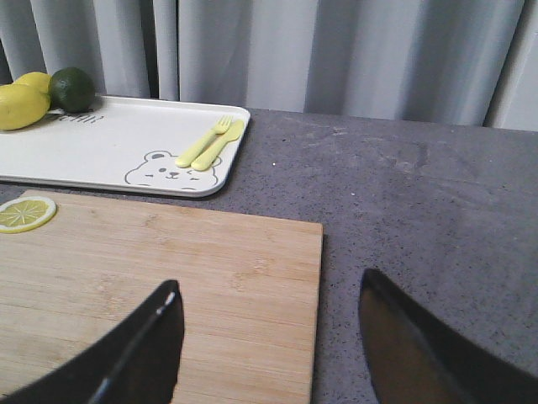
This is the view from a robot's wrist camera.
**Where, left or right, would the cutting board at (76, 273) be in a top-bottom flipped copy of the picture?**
left

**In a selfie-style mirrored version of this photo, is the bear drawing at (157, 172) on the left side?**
no

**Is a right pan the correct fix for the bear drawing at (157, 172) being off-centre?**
no

